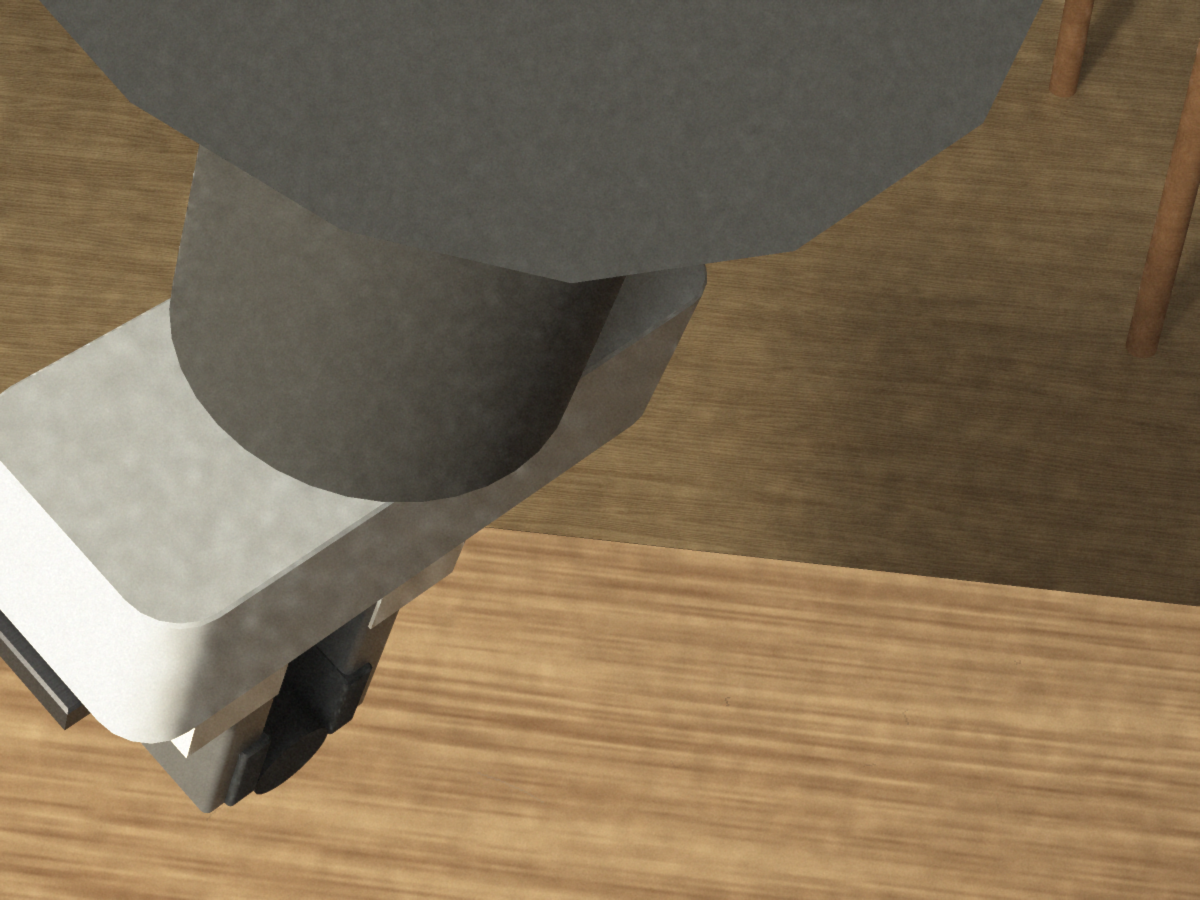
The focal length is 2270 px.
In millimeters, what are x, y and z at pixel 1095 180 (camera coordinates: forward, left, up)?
(2210, -482, 262)

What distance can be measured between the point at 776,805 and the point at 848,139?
1.975ft

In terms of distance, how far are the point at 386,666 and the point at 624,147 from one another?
62.8 cm

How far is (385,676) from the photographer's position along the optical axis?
817mm

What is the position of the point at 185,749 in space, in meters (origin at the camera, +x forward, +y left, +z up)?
(0.380, 0.069, -0.050)

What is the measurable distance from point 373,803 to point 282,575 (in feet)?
1.581

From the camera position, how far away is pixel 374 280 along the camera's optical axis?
0.914 ft

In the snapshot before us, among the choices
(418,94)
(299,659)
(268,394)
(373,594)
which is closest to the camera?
(418,94)

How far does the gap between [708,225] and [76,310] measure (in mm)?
1926

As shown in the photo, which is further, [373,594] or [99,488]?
[373,594]

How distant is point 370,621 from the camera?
0.403 meters

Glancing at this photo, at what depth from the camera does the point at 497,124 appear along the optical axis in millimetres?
210

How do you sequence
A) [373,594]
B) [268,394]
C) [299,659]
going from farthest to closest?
[299,659] → [373,594] → [268,394]

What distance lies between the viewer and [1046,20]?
7.845ft

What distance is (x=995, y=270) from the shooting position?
211.8cm

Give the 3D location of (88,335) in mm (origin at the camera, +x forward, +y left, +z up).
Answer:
(2048, 461, 103)

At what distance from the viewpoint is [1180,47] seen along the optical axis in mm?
2360

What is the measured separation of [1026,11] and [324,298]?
0.404ft

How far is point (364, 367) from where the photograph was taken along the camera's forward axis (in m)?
0.292

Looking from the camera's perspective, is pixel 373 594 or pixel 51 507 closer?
pixel 51 507

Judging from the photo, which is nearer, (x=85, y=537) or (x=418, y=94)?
(x=418, y=94)

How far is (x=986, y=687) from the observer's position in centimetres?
81.6

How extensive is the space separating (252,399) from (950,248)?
1.880m
